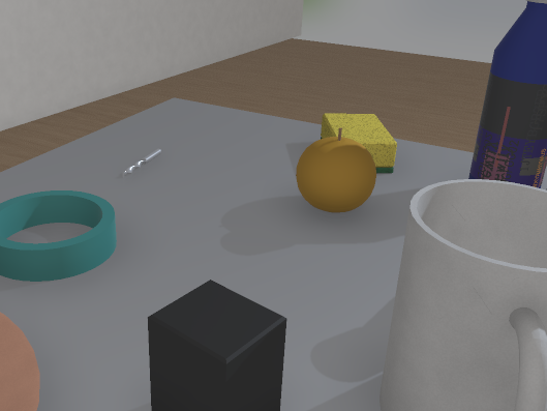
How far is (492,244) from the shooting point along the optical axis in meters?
0.33

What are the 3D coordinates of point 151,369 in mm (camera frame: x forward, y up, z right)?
(286, -76, -57)

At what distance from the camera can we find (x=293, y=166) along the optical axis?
610 millimetres

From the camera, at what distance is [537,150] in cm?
53.2

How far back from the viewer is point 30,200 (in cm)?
46.2

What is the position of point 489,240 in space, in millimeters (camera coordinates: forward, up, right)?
(324, -18, 110)

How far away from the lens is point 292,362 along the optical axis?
349mm

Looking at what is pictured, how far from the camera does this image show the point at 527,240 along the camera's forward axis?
31.6cm

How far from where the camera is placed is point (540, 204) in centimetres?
30.7

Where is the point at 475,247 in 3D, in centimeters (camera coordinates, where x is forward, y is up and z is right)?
(32.7, -2.2, 10.4)

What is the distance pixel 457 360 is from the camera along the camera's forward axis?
0.26 meters

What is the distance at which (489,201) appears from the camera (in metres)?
0.32
